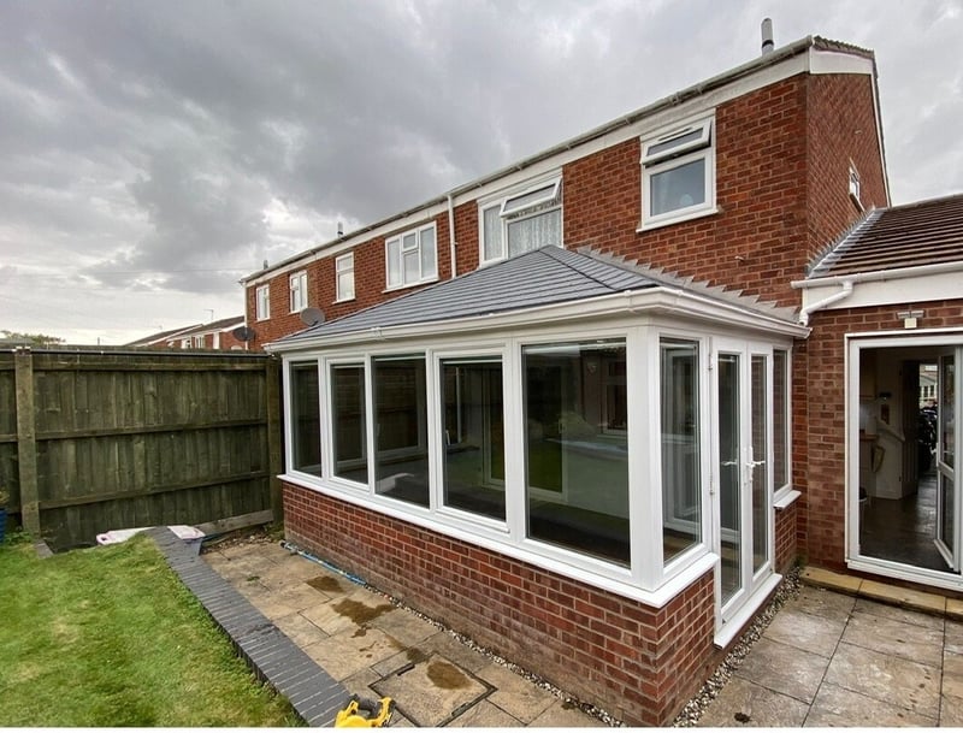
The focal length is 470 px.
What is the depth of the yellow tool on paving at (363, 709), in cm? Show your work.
Endpoints: (336, 714), (393, 714)
Actual span ≈ 29.4 cm
Apparent span = 393 − 336 = 57 px
Depth = focal length × actual span / apparent span = 470 × 29.4 / 57 = 242.4 cm
